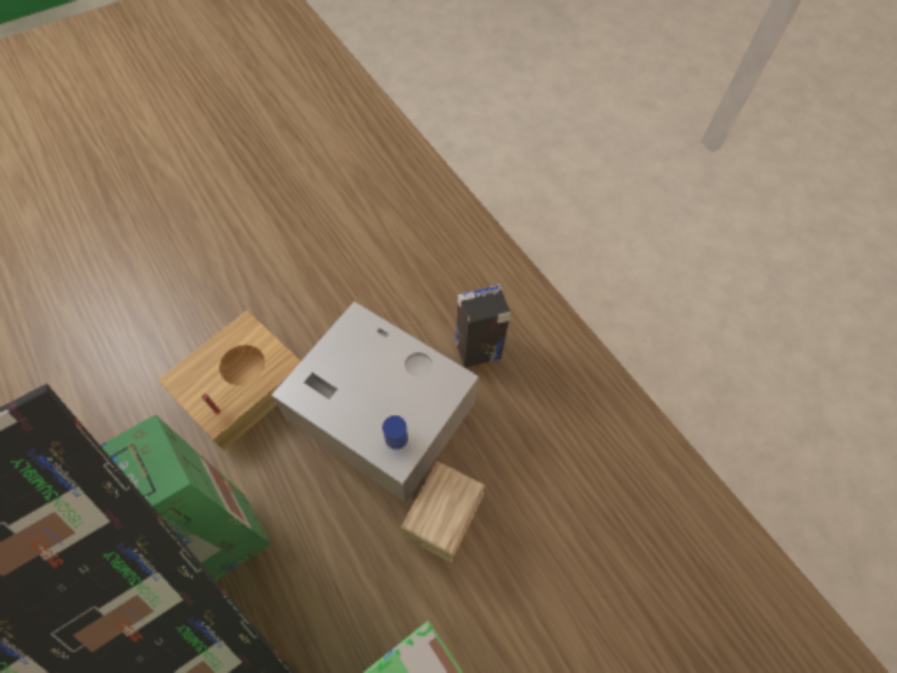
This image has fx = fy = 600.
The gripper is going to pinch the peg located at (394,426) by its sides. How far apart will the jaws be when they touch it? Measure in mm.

15

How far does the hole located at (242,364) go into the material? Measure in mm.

15

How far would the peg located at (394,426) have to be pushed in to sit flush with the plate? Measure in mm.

21

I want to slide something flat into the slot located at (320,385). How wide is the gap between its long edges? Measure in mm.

9

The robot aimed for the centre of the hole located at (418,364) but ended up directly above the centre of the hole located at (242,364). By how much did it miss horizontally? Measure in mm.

127

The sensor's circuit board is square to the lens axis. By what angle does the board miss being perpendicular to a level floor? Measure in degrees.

61

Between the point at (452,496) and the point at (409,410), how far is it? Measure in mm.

61

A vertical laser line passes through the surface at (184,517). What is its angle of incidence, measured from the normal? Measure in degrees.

90

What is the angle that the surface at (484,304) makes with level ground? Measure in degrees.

0

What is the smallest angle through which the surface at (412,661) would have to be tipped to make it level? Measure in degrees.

0

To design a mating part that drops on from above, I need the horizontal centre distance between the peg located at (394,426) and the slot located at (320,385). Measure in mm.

63

